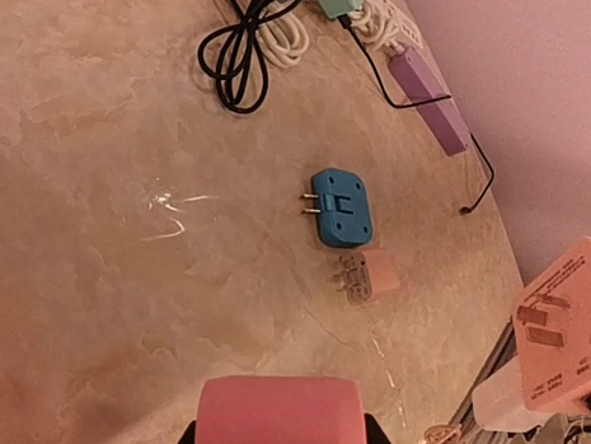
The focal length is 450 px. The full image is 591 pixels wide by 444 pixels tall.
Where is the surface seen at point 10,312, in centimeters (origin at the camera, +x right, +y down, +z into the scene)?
(-14.3, 4.7, 19.3)

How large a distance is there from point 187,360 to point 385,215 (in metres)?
0.260

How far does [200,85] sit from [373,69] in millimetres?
270

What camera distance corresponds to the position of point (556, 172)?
2.205 ft

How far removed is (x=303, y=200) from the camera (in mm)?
366

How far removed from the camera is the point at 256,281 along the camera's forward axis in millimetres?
310

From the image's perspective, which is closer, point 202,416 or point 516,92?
point 202,416

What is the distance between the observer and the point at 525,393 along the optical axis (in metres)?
0.166

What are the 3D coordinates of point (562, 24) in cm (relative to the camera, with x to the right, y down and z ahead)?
(44.1, -31.7, 59.8)

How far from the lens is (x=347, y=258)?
37.2 centimetres

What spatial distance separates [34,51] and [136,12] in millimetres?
92

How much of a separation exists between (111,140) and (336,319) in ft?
0.713

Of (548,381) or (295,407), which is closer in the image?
(295,407)

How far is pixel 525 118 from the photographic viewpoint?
68.6cm

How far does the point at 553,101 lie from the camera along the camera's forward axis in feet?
2.114

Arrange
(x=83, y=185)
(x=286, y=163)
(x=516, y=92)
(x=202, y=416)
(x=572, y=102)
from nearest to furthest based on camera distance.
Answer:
(x=202, y=416) < (x=83, y=185) < (x=286, y=163) < (x=572, y=102) < (x=516, y=92)

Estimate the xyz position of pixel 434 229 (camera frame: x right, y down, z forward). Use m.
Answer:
(0.162, 0.009, 0.510)

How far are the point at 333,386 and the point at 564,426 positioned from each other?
905 mm

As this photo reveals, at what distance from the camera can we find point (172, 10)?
32.3 cm

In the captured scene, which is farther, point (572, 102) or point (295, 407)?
point (572, 102)

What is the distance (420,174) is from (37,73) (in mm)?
424

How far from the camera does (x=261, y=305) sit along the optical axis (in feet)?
1.008

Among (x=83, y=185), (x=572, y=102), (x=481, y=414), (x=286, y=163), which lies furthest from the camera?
(x=572, y=102)
